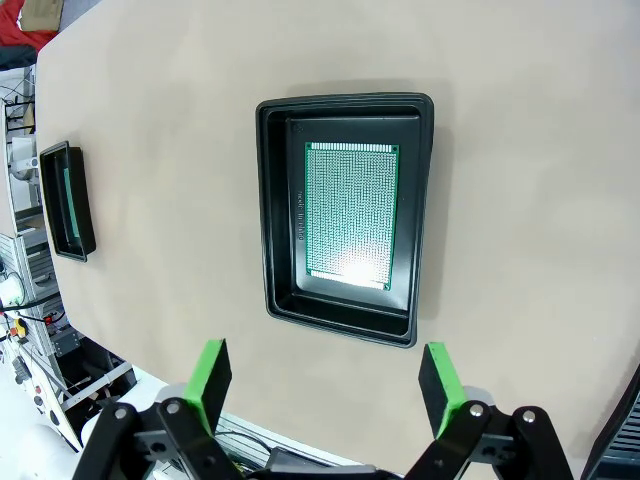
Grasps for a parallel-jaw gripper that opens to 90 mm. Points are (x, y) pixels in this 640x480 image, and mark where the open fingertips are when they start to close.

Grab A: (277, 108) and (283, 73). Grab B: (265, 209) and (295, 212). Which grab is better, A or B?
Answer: B

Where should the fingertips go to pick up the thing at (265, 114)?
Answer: [[335, 125], [337, 88]]

